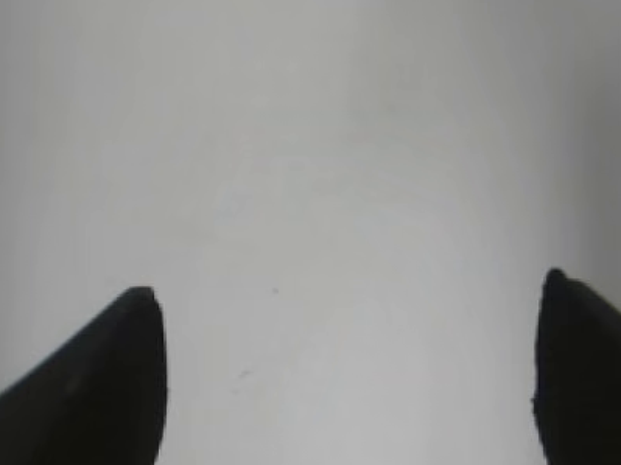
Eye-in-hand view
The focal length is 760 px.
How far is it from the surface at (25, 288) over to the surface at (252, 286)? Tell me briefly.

Straight line: 4.9 inches.

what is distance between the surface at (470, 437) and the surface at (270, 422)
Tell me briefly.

About 4.1 inches apart.

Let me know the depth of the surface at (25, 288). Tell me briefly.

Roughly 16.9 inches from the viewpoint.

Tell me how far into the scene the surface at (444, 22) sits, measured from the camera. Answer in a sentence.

Its depth is about 15.4 inches.

